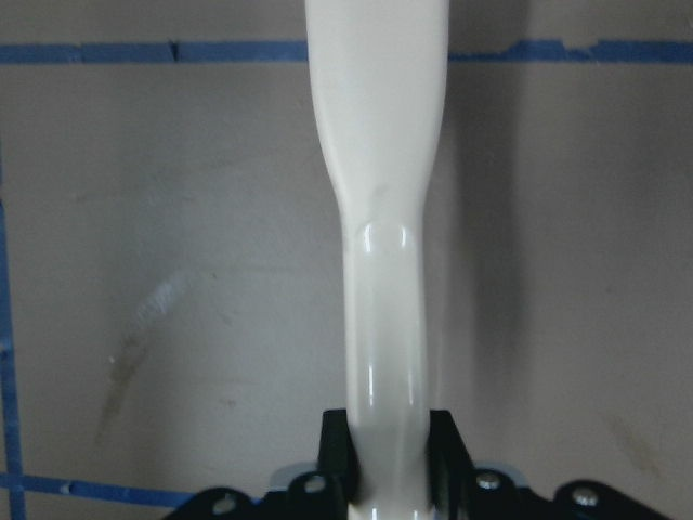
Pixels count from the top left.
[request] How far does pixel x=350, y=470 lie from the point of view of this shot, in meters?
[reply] 0.135 meters
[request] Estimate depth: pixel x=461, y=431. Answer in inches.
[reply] 10.5 inches
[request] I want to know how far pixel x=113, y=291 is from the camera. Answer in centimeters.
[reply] 28.2 centimeters
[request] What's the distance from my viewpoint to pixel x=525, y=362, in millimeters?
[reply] 260 millimeters
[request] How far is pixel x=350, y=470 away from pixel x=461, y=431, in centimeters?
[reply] 14.9 centimeters
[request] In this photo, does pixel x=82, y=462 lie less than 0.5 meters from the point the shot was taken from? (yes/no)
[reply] Yes
